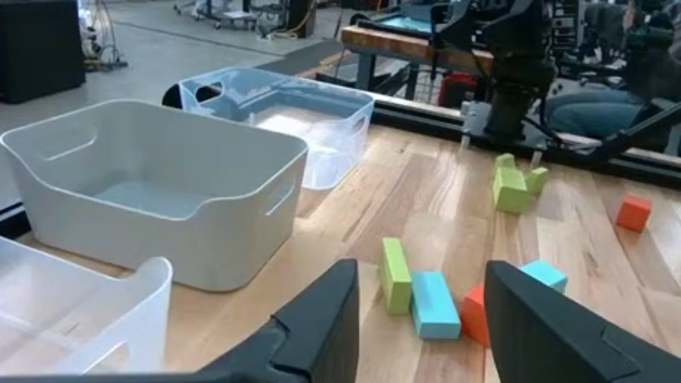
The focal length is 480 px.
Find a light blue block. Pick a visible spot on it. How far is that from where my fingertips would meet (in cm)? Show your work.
Where the fingertips would meet: pixel (435, 286), depth ≈ 11.0 cm
Light blue block: pixel (435, 309), depth ≈ 34.4 cm
Forward = object depth - fingertip depth = 34.4 - 11.0 = 23.4 cm
Right of the fingertips ≈ 2.2 cm
Down from the fingertips ≈ 5.8 cm
Distance = √(forward² + right² + down²) = √(23.4² + 2.2² + 5.8²) = 24.2 cm
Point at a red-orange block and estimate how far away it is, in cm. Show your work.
Pixel: (468, 316)
Edge pixels: (470, 291), (476, 340)
Apparent size = √((476 - 470)² + (340 - 291)²) = 49 px
Physical size ≈ 3.6 cm
Depth = focal length · physical size / apparent size = 480 · 3.6 / 49 = 35.3 cm
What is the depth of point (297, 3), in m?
4.811
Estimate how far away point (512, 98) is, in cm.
70.4
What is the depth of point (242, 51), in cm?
474.2
